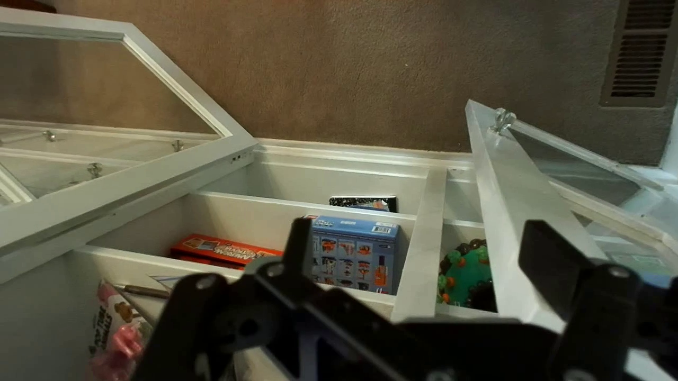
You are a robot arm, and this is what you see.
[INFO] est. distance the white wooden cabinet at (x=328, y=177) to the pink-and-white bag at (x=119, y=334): 64.7 centimetres
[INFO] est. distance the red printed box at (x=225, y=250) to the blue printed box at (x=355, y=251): 29.3 centimetres
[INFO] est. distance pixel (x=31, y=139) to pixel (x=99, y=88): 27.4 centimetres
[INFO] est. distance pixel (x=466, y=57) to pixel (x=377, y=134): 30.8 centimetres
